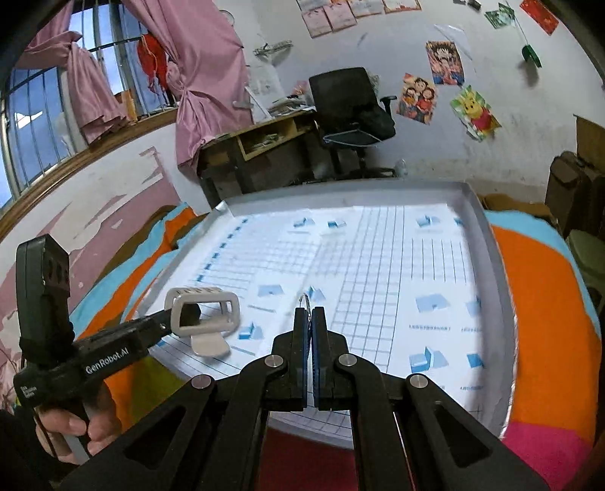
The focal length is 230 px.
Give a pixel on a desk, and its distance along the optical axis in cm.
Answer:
(263, 148), 110.6 cm

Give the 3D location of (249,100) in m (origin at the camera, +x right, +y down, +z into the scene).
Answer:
(-0.388, -1.085, 1.328)

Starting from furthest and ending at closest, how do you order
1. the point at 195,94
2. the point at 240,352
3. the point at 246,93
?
the point at 246,93 > the point at 195,94 > the point at 240,352

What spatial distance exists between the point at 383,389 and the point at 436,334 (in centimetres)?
10.3

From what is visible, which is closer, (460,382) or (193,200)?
(460,382)

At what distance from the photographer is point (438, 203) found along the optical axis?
8.75 inches

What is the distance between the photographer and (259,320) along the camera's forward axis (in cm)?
19.8

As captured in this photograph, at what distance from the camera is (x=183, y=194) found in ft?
3.606

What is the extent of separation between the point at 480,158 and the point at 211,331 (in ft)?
6.614

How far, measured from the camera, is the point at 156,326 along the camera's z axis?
13.7 cm

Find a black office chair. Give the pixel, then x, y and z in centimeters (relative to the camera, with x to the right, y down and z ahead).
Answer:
[352,106], at (32.9, -103.9, 135.4)

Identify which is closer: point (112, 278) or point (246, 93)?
point (112, 278)

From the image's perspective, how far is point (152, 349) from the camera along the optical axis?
18.0 cm

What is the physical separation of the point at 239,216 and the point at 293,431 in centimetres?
30.2

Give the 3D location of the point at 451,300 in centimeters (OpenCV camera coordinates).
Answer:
(11.2, 3.4, 15.0)

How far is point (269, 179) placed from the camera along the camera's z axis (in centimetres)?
167.0

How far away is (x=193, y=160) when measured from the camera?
3.340 feet

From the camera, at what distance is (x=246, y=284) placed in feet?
0.771

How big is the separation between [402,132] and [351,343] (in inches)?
73.78
